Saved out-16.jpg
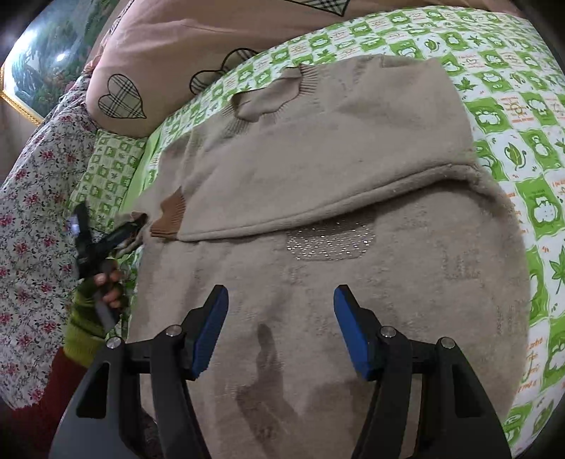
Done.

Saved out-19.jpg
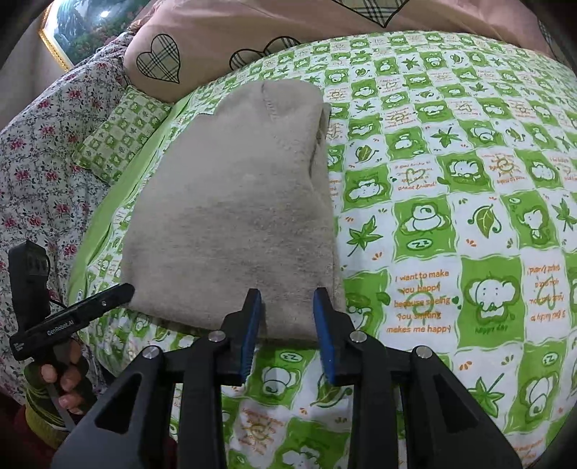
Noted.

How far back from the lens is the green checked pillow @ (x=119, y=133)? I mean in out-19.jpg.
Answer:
0.507m, roughly.
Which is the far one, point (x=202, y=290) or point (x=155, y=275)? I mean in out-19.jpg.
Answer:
I think point (x=155, y=275).
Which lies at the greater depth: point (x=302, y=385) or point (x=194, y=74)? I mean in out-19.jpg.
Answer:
Point (x=194, y=74), by depth.
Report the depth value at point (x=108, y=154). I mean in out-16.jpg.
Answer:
Its depth is about 0.522m.
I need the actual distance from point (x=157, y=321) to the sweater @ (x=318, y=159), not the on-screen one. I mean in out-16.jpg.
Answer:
Around 0.276m, point to point.
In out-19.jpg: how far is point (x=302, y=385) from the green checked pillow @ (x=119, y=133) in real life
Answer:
roughly 0.801m
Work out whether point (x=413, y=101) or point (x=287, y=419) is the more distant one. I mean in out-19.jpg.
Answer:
It's point (x=413, y=101).
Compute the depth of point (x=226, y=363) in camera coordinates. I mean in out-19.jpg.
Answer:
0.068m, roughly.
